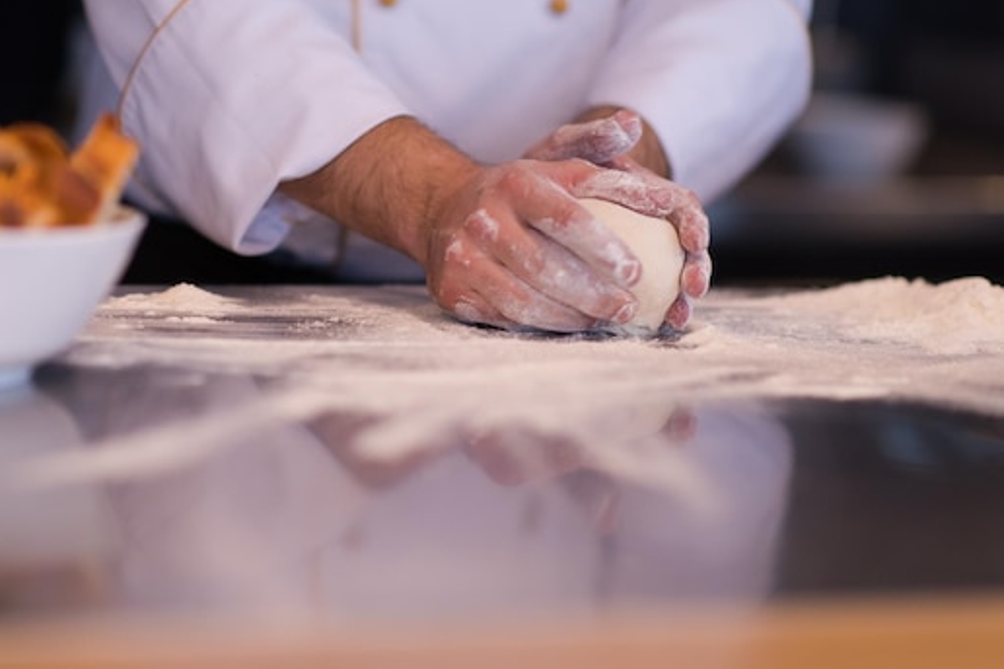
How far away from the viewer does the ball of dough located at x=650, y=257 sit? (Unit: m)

Approx. 1.77 m.

